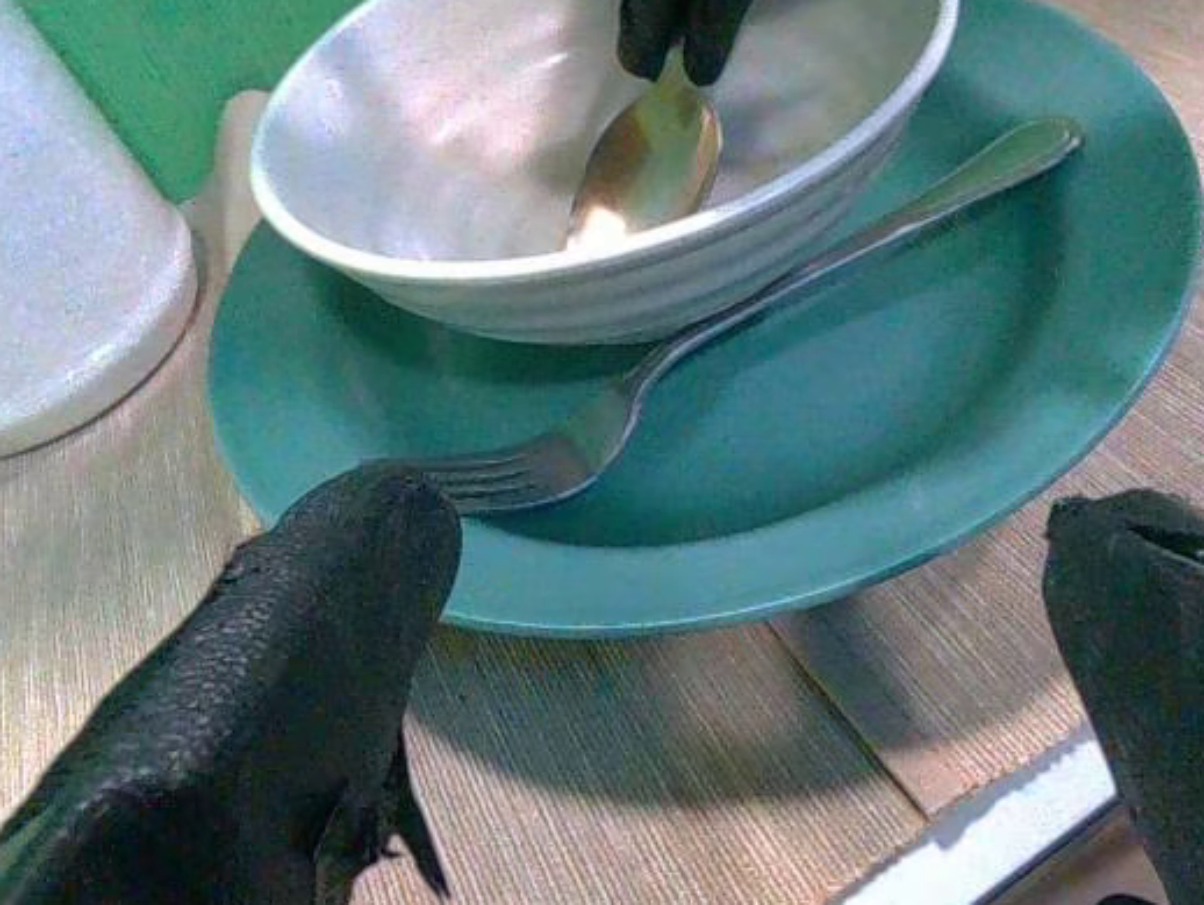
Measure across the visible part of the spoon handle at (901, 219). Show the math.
Actual size ~ 10.9 cm
Edge pixels: (642, 361), (1077, 124)
Size in the image = sqrt((1077 - 642)**2 + (361 - 124)**2) = 495 px
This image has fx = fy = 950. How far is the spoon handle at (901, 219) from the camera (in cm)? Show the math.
Distance = focal length * actual size / size in the image = 950 * 10.9 / 495 = 20.9 cm
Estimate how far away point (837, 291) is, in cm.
20.8
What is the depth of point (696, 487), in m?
0.187
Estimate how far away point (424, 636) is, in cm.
9.2
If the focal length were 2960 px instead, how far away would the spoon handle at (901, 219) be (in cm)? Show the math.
Distance = focal length * actual size / size in the image = 2960 * 10.9 / 495 = 65.2 cm
